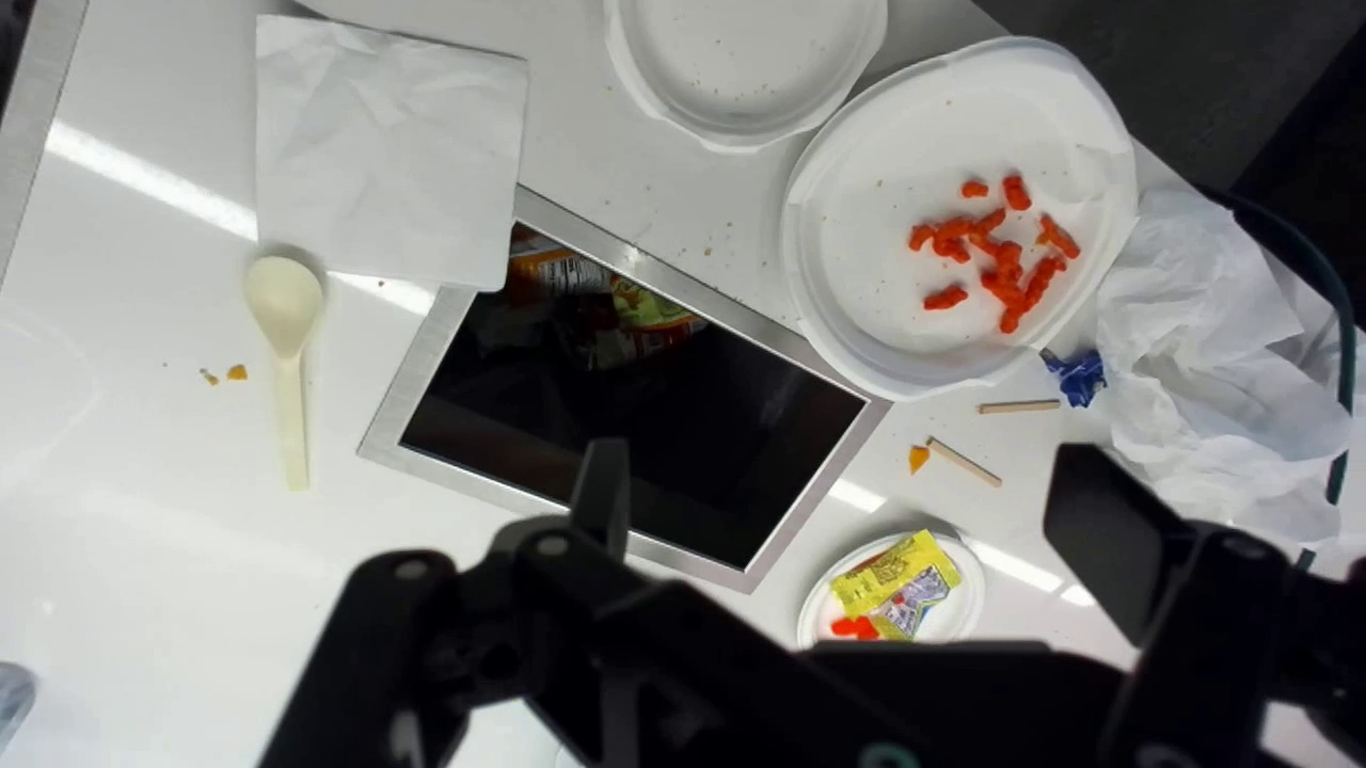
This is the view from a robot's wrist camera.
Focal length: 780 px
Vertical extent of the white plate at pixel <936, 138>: 0.030 metres
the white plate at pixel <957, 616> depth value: 0.622 metres
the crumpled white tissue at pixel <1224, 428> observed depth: 0.530 metres
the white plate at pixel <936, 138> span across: 0.209 metres
